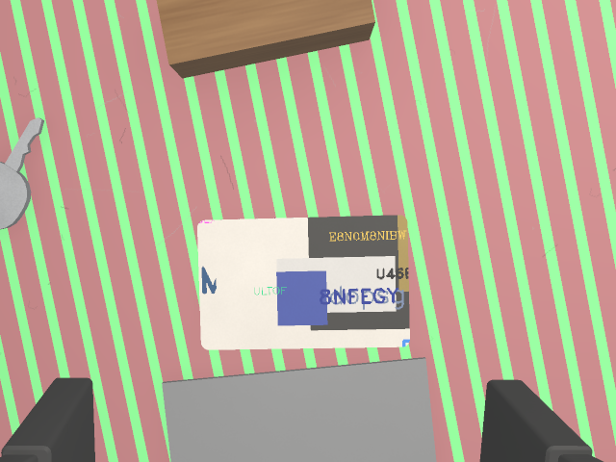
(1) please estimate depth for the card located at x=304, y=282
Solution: Close to 25.1 cm.
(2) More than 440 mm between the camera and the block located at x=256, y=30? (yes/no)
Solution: no
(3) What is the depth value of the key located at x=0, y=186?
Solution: Somewhere near 24.8 cm.
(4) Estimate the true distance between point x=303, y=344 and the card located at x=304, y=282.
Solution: About 2.5 cm, straight-line.
